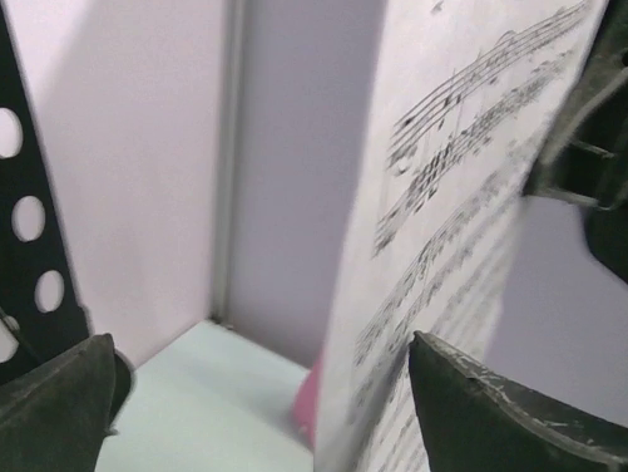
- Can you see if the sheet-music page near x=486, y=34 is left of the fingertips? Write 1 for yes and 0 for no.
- 0
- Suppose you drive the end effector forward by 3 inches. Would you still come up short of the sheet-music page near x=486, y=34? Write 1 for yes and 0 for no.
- 0
